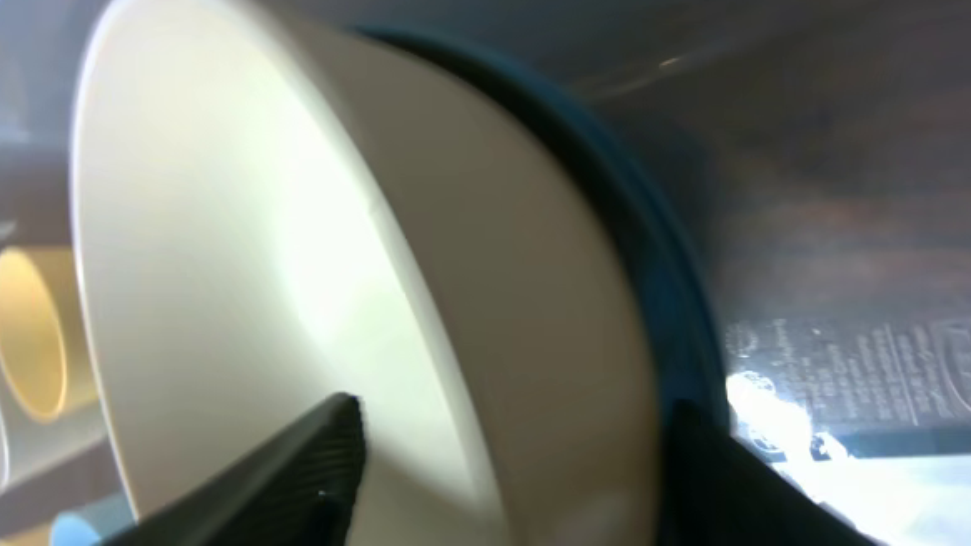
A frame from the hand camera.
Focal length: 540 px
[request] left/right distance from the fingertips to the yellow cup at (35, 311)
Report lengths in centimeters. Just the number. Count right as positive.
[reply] -22.4
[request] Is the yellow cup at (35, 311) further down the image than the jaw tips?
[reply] no
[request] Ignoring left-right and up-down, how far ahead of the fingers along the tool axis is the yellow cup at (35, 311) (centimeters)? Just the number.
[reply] 14.4
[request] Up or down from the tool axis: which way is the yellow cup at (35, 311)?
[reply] down
